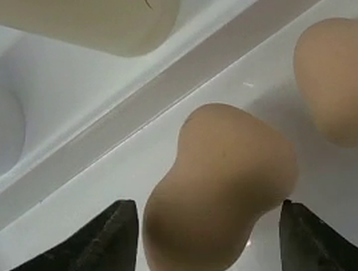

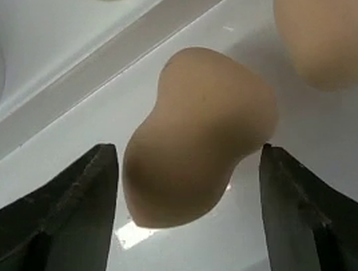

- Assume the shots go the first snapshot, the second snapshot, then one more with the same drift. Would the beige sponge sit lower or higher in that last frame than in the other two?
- higher
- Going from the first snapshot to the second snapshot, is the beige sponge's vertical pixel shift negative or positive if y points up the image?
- positive
